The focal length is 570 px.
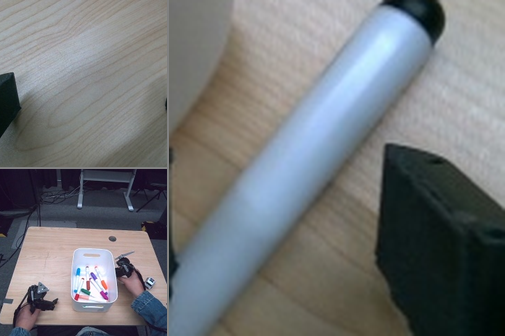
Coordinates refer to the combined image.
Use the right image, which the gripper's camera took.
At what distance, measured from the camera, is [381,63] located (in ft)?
0.378

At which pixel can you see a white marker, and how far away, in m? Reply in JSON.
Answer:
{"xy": [302, 160], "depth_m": 0.112}

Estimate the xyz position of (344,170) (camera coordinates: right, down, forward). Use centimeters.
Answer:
(0.1, 0.1, 12.3)

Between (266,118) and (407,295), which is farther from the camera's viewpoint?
(266,118)

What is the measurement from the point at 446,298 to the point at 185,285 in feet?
0.167

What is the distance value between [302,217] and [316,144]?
0.017 meters

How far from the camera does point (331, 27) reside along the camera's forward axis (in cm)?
13.0

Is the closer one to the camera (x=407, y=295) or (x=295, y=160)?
(x=407, y=295)

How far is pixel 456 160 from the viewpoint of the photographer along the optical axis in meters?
0.124

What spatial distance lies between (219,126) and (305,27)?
3.0 cm

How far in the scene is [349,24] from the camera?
0.428ft

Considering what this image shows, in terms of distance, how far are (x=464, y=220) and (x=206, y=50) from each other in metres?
0.057

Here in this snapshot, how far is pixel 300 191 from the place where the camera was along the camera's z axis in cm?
11.2

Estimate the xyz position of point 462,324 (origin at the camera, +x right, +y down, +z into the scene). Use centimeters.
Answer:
(1.5, 1.9, 7.5)

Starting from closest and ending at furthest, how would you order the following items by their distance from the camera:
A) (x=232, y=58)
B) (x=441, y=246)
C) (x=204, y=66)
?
(x=441, y=246), (x=204, y=66), (x=232, y=58)

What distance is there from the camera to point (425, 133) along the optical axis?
0.411 ft

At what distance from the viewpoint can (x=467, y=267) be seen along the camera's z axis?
7.3 centimetres

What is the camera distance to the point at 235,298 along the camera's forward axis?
111 millimetres
